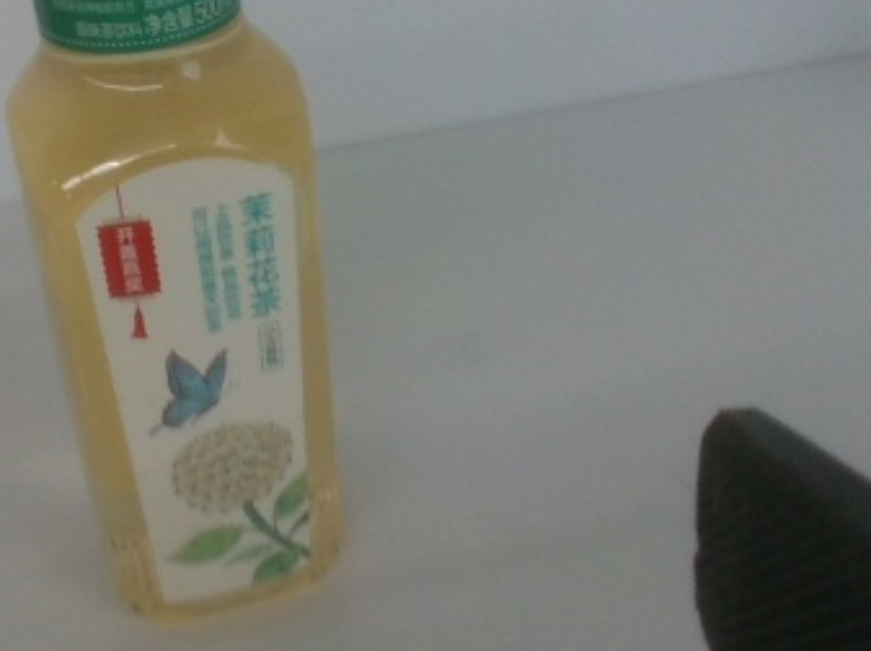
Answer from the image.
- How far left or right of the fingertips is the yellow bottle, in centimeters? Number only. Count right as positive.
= -3.2
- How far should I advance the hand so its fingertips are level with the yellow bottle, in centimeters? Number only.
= 11.4
